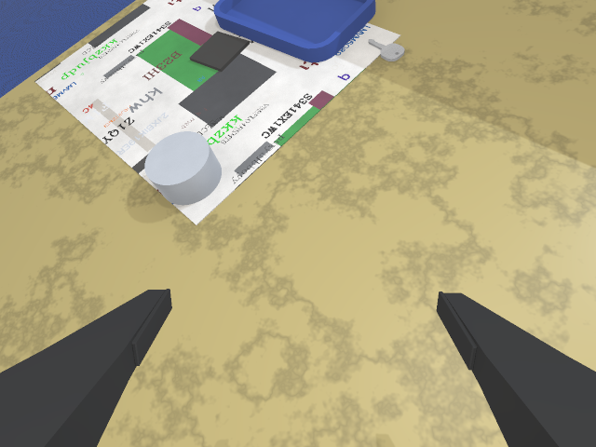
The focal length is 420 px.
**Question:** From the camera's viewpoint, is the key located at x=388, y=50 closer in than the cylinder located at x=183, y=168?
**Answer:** Nope

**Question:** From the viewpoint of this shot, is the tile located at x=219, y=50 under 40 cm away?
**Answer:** Nope

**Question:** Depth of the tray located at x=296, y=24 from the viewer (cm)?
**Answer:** Approx. 49.8 cm

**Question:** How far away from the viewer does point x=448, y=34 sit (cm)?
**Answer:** Approx. 44.2 cm

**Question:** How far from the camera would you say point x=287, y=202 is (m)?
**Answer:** Approx. 0.373 m

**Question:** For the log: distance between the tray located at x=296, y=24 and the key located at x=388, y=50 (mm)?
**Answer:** Approx. 125 mm

